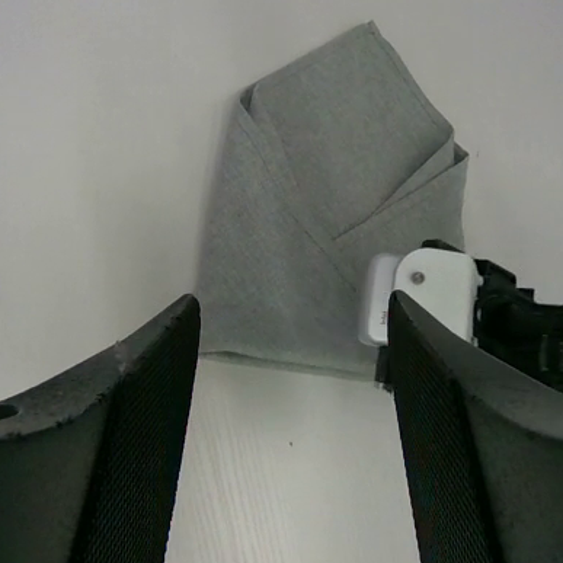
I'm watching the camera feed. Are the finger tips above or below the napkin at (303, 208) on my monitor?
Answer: below
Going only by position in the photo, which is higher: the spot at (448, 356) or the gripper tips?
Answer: the gripper tips
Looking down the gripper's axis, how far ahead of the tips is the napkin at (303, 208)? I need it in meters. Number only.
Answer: 0.240
